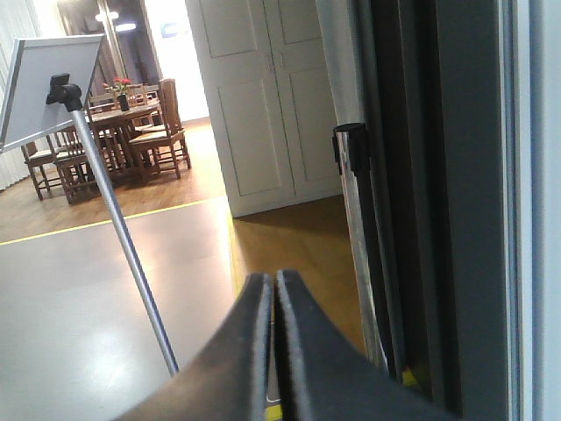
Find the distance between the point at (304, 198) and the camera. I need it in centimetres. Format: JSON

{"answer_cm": 311.4}

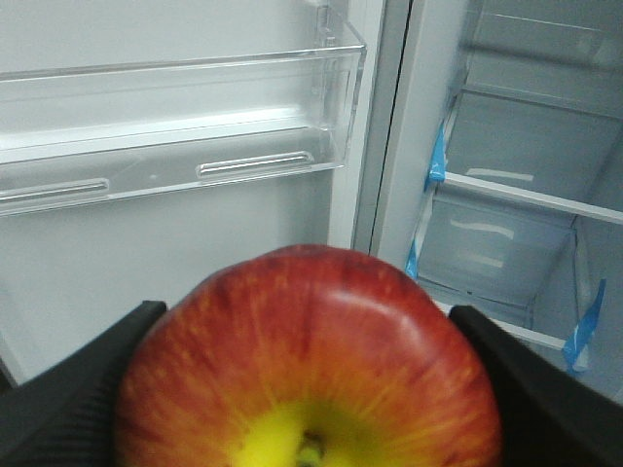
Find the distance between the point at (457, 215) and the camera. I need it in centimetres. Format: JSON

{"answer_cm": 106.0}

